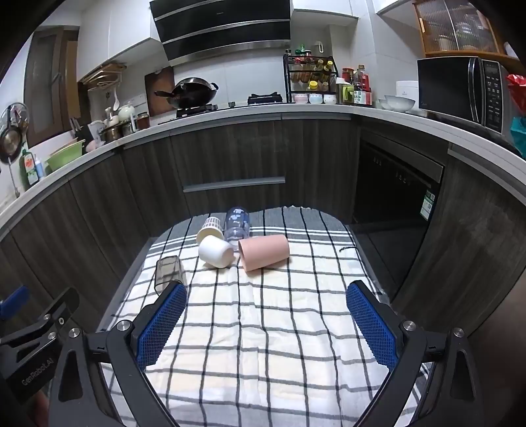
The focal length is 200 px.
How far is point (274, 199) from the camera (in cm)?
111.8
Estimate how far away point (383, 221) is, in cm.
76.3
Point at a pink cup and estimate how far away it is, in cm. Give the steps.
Pixel: (258, 252)
Opposite edges: (261, 236), (267, 265)
Apparent span = √((267 − 261)² + (265 − 236)²) = 30 px
True span ≈ 6.4 cm
Distance from the camera = focal length × true span ÷ apparent span = 200 × 6.4 ÷ 30 = 42.7 cm
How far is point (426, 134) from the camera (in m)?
0.395
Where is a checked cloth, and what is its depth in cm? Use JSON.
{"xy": [265, 347], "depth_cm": 29.2}
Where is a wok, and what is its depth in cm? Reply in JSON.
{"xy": [192, 92], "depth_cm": 92.2}
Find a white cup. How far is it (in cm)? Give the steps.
Pixel: (216, 251)
Opposite edges: (200, 244), (232, 260)
Apparent span = √((232 − 200)² + (260 − 244)²) = 36 px
True span ≈ 8.4 cm
Distance from the camera = focal length × true span ÷ apparent span = 200 × 8.4 ÷ 36 = 46.7 cm
